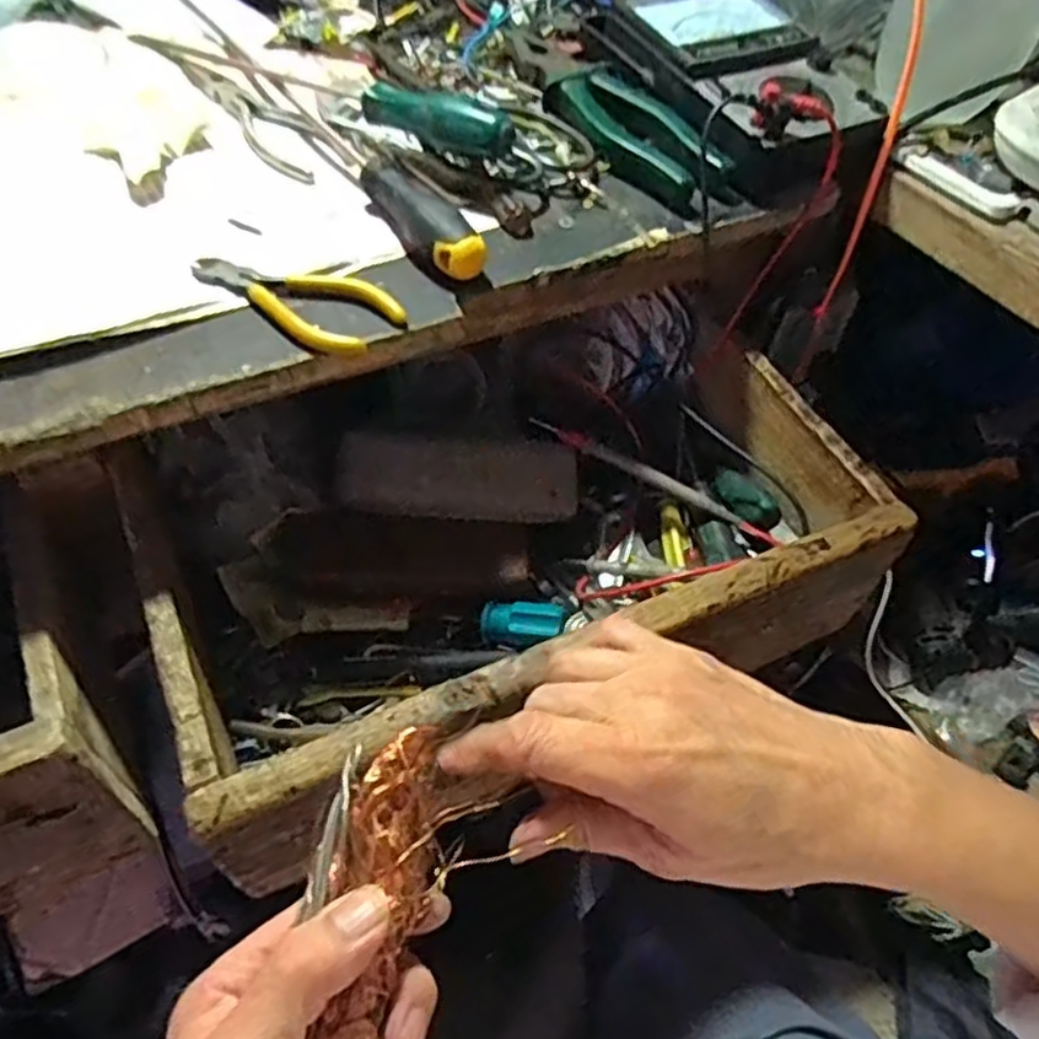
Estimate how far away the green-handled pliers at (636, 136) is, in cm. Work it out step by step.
Edges: (508, 45), (739, 200)
Physical size across the view ≈ 17.6 cm
Apparent size = √((739 − 508)² + (200 − 45)²) = 278 px
Focal length ≈ 820 px
Depth = focal length × physical size / apparent size = 820 × 17.6 / 278 = 51.9 cm
